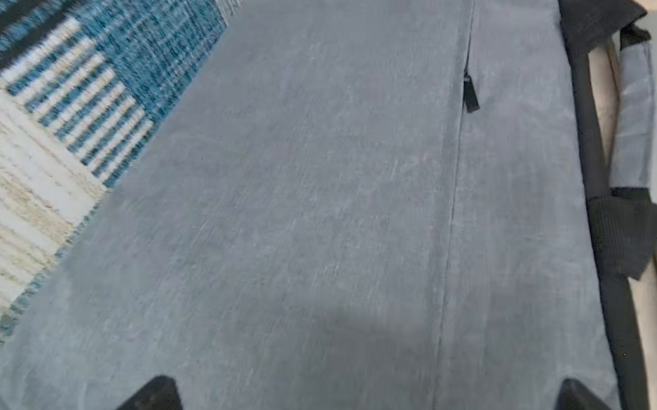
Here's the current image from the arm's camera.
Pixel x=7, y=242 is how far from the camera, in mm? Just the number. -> 300
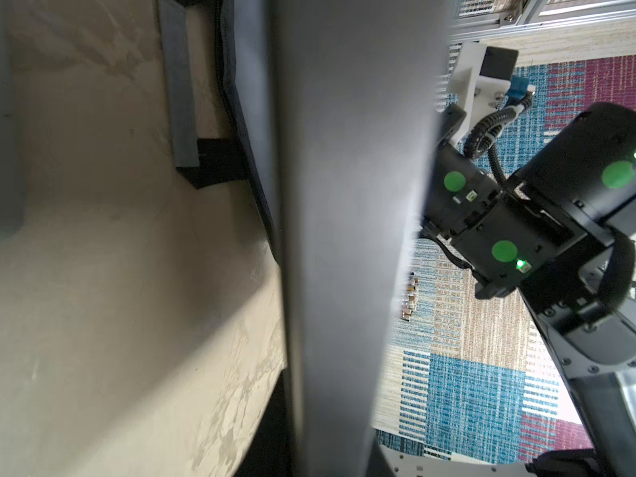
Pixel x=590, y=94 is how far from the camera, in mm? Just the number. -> 544
